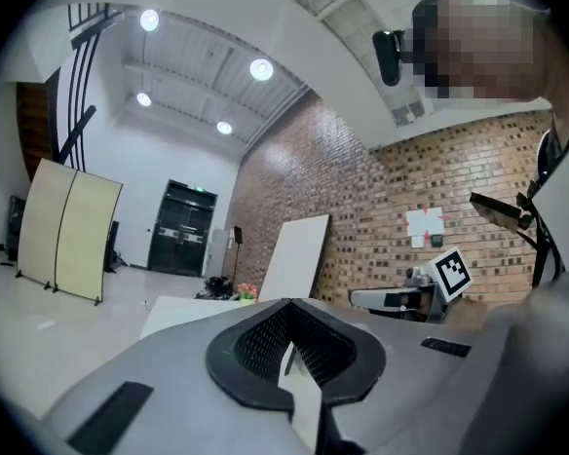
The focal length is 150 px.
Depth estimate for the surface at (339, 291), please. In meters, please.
The camera is 1.405 meters from the surface at (339, 291).
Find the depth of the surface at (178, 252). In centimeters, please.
I'd estimate 457.5 centimeters.
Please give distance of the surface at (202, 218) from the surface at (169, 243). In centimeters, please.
Roughly 149.6 centimeters in a straight line.
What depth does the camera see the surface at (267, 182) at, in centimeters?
I'd say 339.7 centimeters.
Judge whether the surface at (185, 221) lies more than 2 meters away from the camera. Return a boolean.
True
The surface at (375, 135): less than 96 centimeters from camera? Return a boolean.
False
